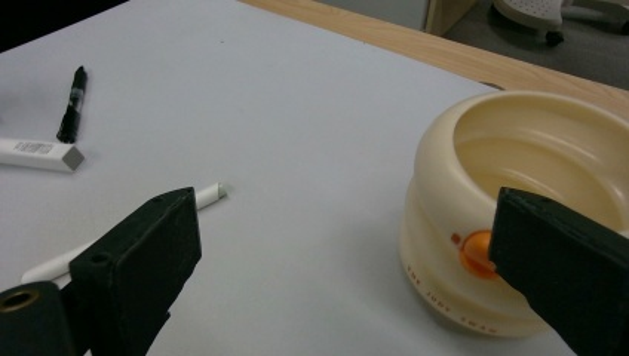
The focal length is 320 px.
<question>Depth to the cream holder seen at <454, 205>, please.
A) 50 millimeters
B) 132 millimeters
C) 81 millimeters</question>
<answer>B) 132 millimeters</answer>
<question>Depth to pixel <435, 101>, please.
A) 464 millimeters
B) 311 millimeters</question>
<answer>B) 311 millimeters</answer>
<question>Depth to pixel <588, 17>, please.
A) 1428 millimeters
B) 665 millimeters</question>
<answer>A) 1428 millimeters</answer>
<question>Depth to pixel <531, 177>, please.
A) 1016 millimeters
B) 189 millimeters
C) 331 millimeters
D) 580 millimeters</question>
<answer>B) 189 millimeters</answer>
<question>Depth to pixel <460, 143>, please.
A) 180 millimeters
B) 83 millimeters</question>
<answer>A) 180 millimeters</answer>
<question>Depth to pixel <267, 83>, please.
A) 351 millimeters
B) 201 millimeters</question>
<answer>A) 351 millimeters</answer>
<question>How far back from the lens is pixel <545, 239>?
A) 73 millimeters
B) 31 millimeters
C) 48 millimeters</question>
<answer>A) 73 millimeters</answer>
